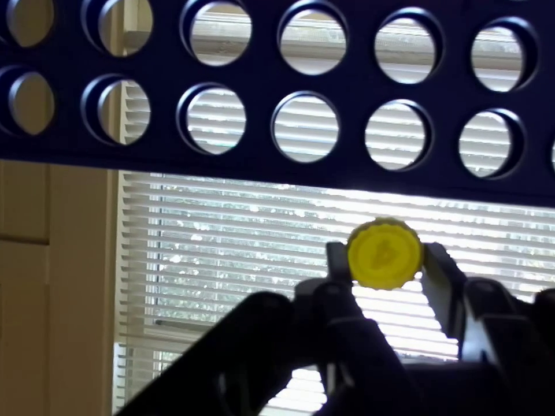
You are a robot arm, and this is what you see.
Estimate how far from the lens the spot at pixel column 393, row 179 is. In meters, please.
0.157 m
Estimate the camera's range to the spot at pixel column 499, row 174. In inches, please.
6.1 in
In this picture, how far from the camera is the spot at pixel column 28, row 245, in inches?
32.3 in
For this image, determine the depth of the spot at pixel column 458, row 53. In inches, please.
5.8 in
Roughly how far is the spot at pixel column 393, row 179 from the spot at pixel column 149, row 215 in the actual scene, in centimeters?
68.8 cm
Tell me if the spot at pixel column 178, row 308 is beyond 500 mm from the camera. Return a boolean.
true
